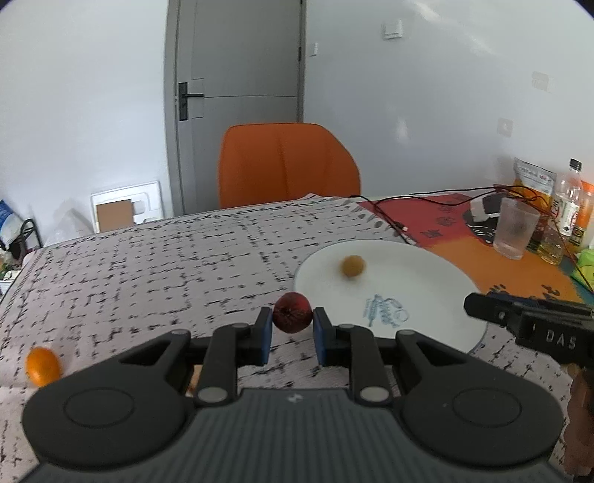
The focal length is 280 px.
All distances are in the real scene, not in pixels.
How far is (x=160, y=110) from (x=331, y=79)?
0.997m

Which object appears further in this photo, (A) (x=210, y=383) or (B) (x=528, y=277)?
(B) (x=528, y=277)

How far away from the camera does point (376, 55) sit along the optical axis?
97.8 cm

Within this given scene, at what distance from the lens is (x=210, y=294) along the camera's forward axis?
30.1cm

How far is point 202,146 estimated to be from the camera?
1.532 metres

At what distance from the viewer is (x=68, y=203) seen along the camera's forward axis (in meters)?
1.275

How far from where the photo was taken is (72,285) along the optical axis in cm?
29.2

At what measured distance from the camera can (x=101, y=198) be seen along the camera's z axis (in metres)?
1.359

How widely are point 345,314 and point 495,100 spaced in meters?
0.827

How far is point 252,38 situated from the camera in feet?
4.353

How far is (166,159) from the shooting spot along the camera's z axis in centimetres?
147.0

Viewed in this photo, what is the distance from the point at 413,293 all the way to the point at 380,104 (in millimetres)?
1045

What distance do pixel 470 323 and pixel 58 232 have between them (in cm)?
181.9

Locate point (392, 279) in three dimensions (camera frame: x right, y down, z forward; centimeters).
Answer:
(11.9, 3.8, 32.6)

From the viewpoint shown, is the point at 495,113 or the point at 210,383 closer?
the point at 210,383

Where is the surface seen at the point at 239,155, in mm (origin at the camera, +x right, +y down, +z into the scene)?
(-155, -258, 723)

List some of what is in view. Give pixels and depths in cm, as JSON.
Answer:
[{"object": "white plate", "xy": [438, 275], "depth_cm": 30.6}, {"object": "small brown fruit", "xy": [353, 266], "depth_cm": 32.2}]
